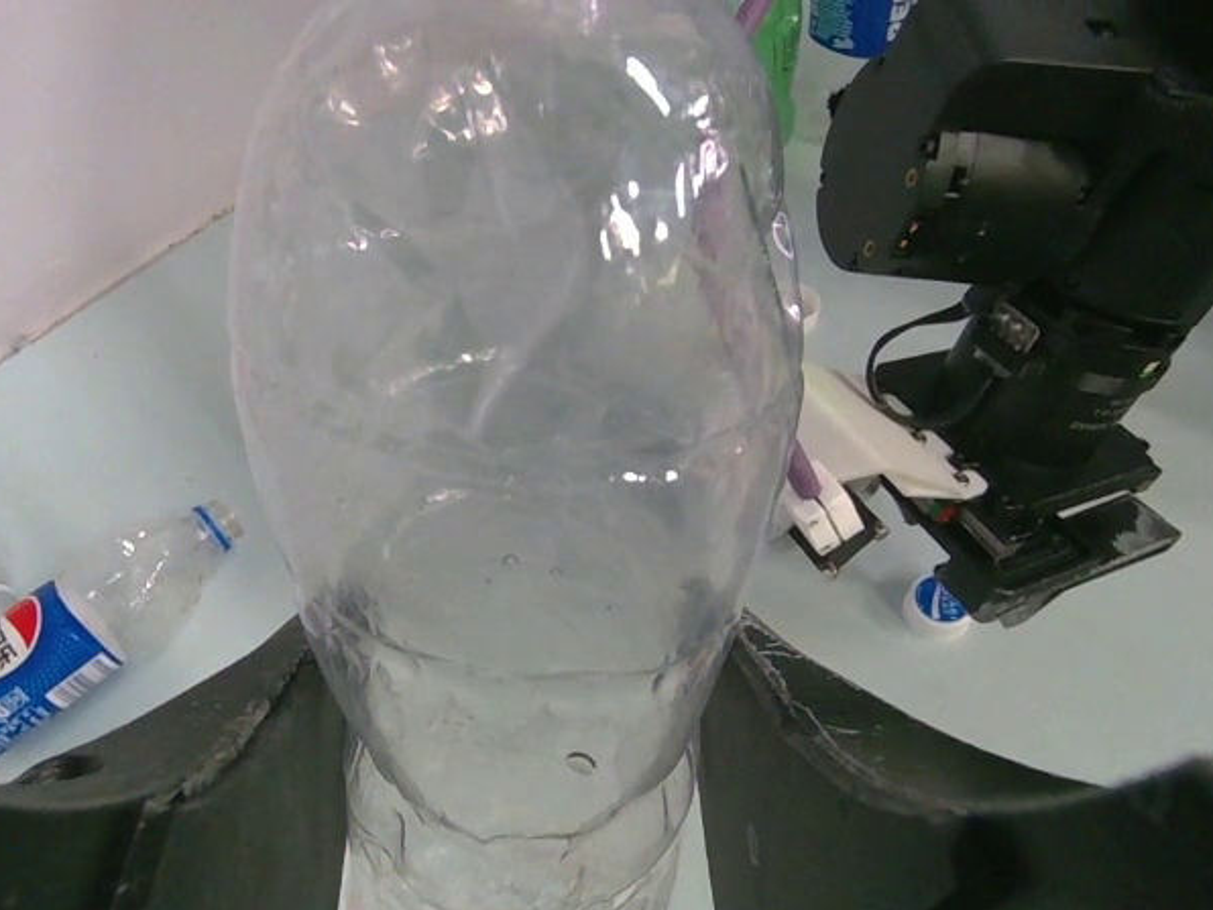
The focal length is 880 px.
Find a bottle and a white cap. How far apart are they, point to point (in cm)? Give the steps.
Bottle: at (102, 615), depth ≈ 44.9 cm
White cap: at (935, 615), depth ≈ 40.9 cm
Gap in the image plane ≈ 41.1 cm
Depth gap = 44.9 − 40.9 = 4.0 cm
Distance = √(gap in the image plane² + depth gap²) = √(41.1² + 4.0²) = 41.3 cm
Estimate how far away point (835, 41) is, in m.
0.560
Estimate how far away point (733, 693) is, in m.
0.109
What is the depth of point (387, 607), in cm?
8.7
